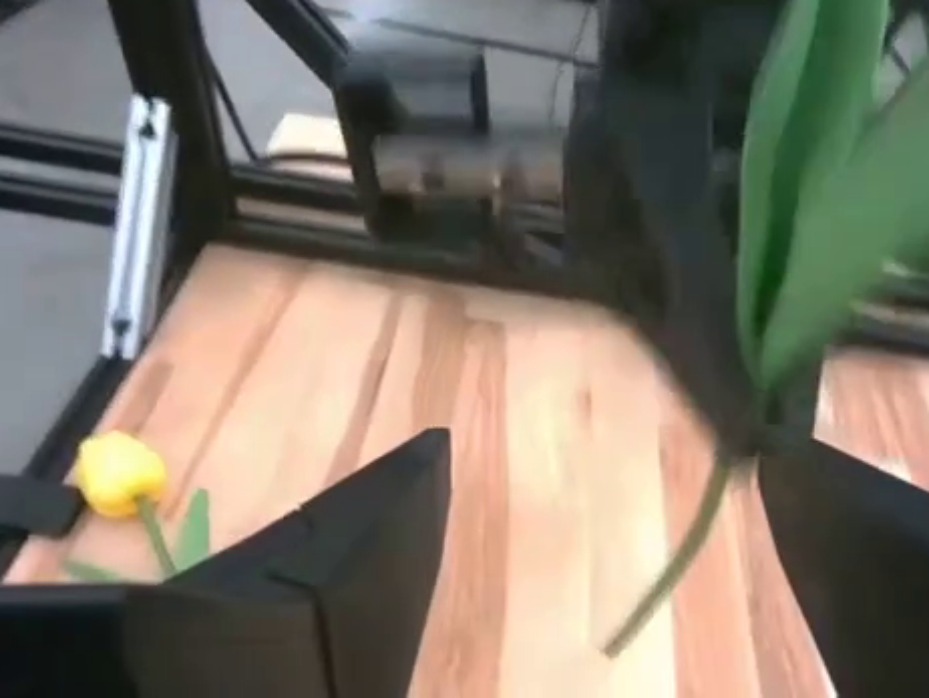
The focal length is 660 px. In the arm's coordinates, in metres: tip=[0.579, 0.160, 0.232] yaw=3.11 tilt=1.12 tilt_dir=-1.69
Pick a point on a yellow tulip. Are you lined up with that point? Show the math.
Yellow tulip: at (119, 465)
Going straight down, the gripper lands: below the image
Error right in the image ≈ -0.176 m
Error up in the image ≈ 0.106 m
Image right, in the arm's axes = (cos(yaw), sin(yaw)) = (cos(3.11), sin(3.11)) = (-1.000, 0.032)
Image up, in the arm's axes = (-sin(yaw), cos(yaw)) = (-0.032, -1.000)
Move = error right * image right + error up * image up = -0.176 * (-1.000, 0.032) + 0.106 * (-0.032, -1.000) = (0.173, -0.112) m
Goal = tip + move = (0.579, 0.160) + (0.173, -0.112) = (0.752, 0.048) m
Distance to move = sqrt(0.173^2 + (-0.112)^2) = 0.206 m
Lined up (within 0.02 m)? 0.206 >= 0.02, so no
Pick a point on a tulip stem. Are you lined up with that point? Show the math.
Tulip stem: at (149, 519)
Going straight down, the gripper lands: below the image
Error right in the image ≈ -0.161 m
Error up in the image ≈ 0.090 m
Image right, in the arm's axes = (cos(yaw), sin(yaw)) = (cos(3.11), sin(3.11)) = (-1.000, 0.032)
Image up, in the arm's axes = (-sin(yaw), cos(yaw)) = (-0.032, -1.000)
Move = error right * image right + error up * image up = -0.161 * (-1.000, 0.032) + 0.090 * (-0.032, -1.000) = (0.158, -0.095) m
Goal = tip + move = (0.579, 0.160) + (0.158, -0.095) = (0.737, 0.065) m
Distance to move = sqrt(0.158^2 + (-0.095)^2) = 0.184 m
Lined up (within 0.02 m)? 0.184 >= 0.02, so no
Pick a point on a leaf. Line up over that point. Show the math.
Leaf: at (194, 530)
Going straight down, the gripper lands: below the image
Error right in the image ≈ -0.140 m
Error up in the image ≈ 0.089 m
Image right, in the arm's axes = (cos(yaw), sin(yaw)) = (cos(3.11), sin(3.11)) = (-1.000, 0.032)
Image up, in the arm's axes = (-sin(yaw), cos(yaw)) = (-0.032, -1.000)
Move = error right * image right + error up * image up = -0.140 * (-1.000, 0.032) + 0.089 * (-0.032, -1.000) = (0.137, -0.093) m
Goal = tip + move = (0.579, 0.160) + (0.137, -0.093) = (0.716, 0.067) m
Distance to move = sqrt(0.137^2 + (-0.093)^2) = 0.166 m
Lined up already (within 0.02 m)? 0.166 >= 0.02, so no
